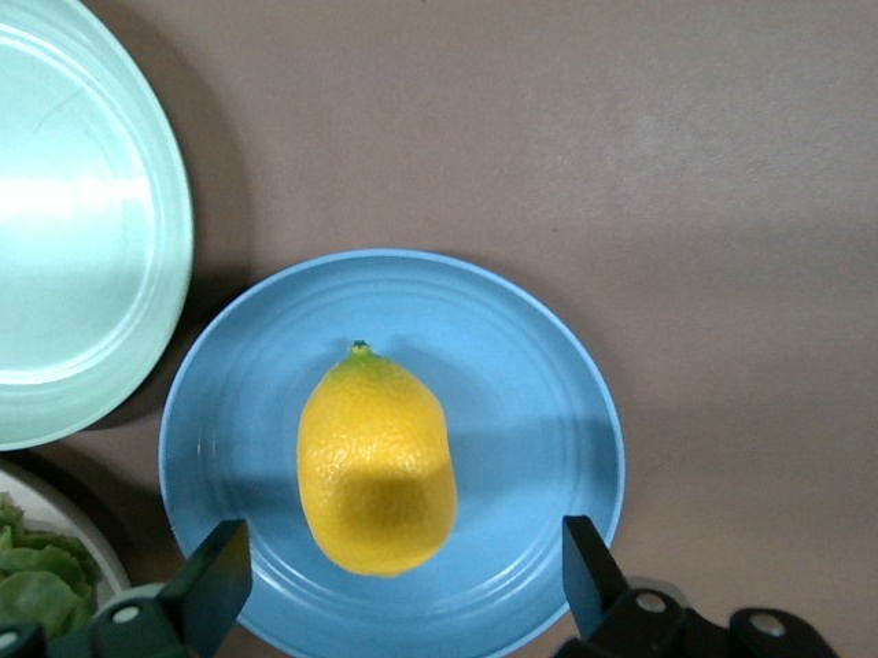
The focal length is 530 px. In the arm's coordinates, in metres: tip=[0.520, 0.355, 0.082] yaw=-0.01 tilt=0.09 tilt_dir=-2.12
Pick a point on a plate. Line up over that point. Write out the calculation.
Plate: at (535, 437)
Spot straight below the gripper: (413, 490)
Offset right in the image ≈ 0.050 m
Offset up in the image ≈ -0.002 m
Image right, in the arm's axes = (cos(yaw), sin(yaw)) = (cos(-0.01), sin(-0.01)) = (1.000, -0.010)
Image up, in the arm's axes = (-sin(yaw), cos(yaw)) = (0.010, 1.000)
Move = offset right * image right + offset up * image up = 0.050 * (1.000, -0.010) + (-0.002) * (0.010, 1.000) = (0.050, -0.003) m
New position = tip + move = (0.520, 0.355) + (0.050, -0.003) = (0.570, 0.352) m
Length of the move = sqrt(0.050^2 + (-0.003)^2) = 0.050 m
Already lined up (within 0.02 m)? 0.050 >= 0.02, so no
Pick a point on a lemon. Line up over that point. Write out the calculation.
Lemon: at (376, 473)
Spot straight below the gripper: (413, 490)
Offset right in the image ≈ -0.012 m
Offset up in the image ≈ 0.007 m
Image right, in the arm's axes = (cos(yaw), sin(yaw)) = (cos(-0.01), sin(-0.01)) = (1.000, -0.010)
Image up, in the arm's axes = (-sin(yaw), cos(yaw)) = (0.010, 1.000)
Move = offset right * image right + offset up * image up = -0.012 * (1.000, -0.010) + 0.007 * (0.010, 1.000) = (-0.012, 0.007) m
New position = tip + move = (0.520, 0.355) + (-0.012, 0.007) = (0.508, 0.362) m
Length of the move = sqrt((-0.012)^2 + 0.007^2) = 0.014 m
Already lined up (within 0.02 m)? 0.014 < 0.02, so yes
